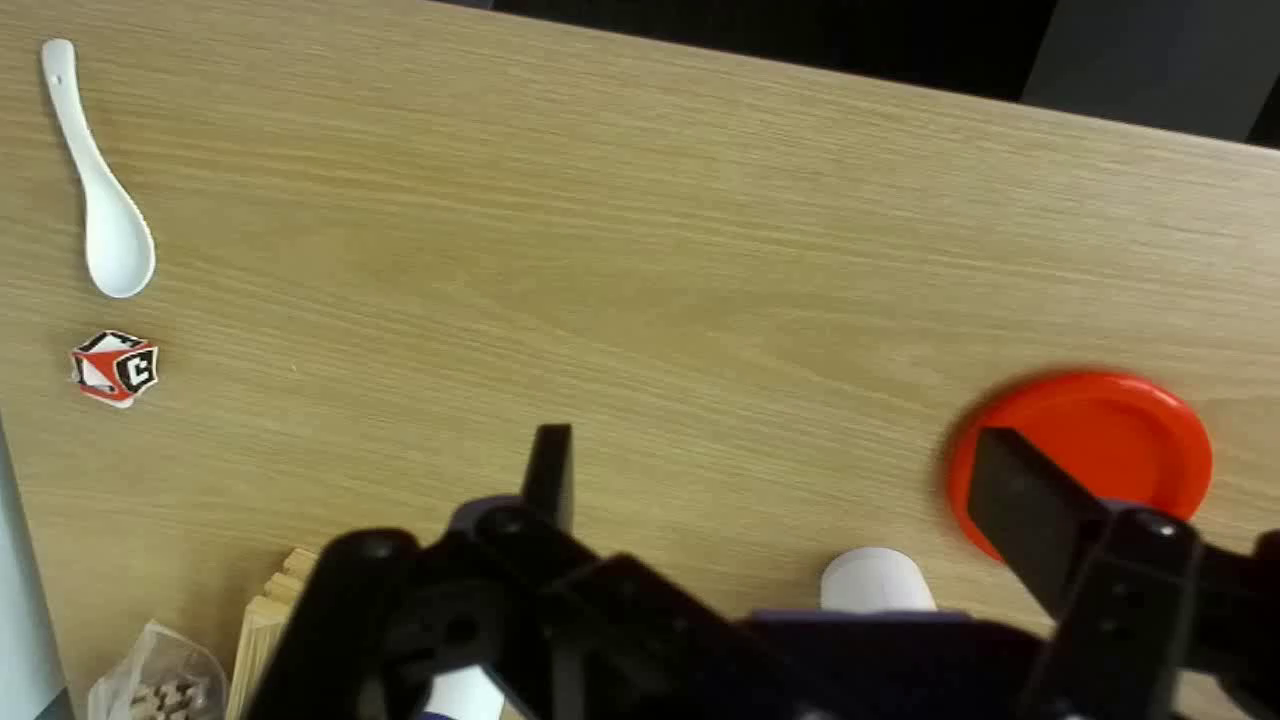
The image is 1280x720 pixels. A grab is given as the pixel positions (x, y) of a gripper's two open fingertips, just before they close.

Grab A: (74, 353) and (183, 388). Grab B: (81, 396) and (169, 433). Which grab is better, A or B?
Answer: A

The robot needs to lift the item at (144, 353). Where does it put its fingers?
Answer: [[95, 318], [163, 404]]

